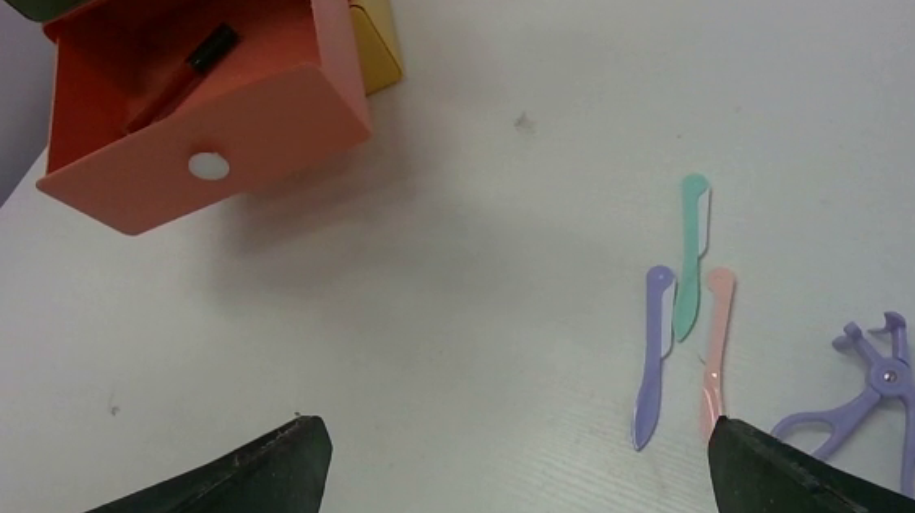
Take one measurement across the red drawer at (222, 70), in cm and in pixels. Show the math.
Physical size ~ 19.4 cm
Endpoints: (50, 138), (352, 20)
Apparent size = sqrt((352 - 50)**2 + (138 - 20)**2) = 324 px
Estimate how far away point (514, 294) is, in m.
0.389
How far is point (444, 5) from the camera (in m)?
0.513
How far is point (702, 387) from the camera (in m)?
0.333
